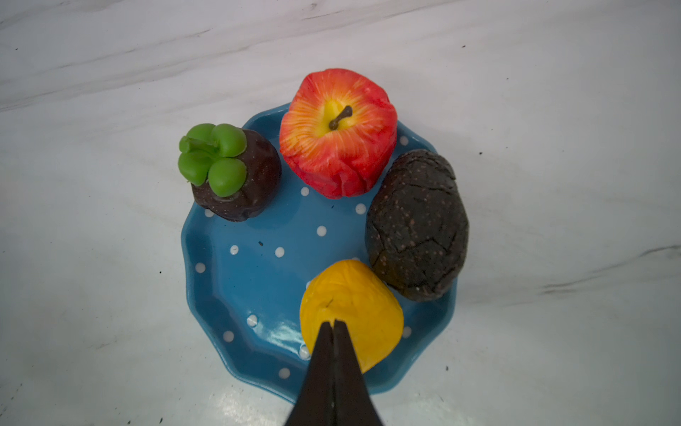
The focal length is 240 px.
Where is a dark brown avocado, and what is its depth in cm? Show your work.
Position in the image: (417, 224)
Edges: (366, 219), (468, 231)
Size in the image = sqrt((468 - 366)**2 + (231 - 219)**2) = 103 px
True size ~ 5.0 cm
Depth = focal length * true size / size in the image = 240 * 5.0 / 103 = 11.7 cm
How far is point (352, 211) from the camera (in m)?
0.175
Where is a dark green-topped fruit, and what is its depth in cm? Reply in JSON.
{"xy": [230, 171], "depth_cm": 13.6}
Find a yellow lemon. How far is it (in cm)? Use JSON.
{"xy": [364, 298], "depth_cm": 11.4}
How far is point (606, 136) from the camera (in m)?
0.170
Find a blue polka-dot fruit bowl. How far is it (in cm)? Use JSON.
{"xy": [236, 295], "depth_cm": 17.7}
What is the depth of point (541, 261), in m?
0.159
